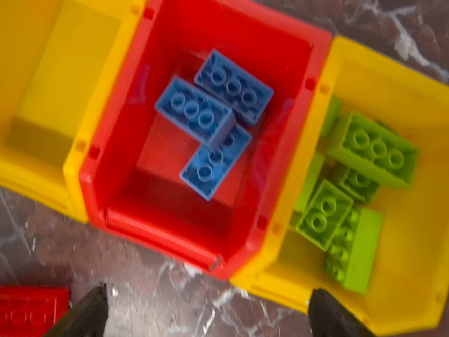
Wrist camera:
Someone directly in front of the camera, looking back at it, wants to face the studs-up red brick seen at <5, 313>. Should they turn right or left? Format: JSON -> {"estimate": "right"}
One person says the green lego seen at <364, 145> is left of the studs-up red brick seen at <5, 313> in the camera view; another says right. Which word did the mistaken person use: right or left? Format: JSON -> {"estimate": "left"}
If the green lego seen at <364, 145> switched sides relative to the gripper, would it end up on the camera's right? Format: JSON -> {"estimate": "no"}
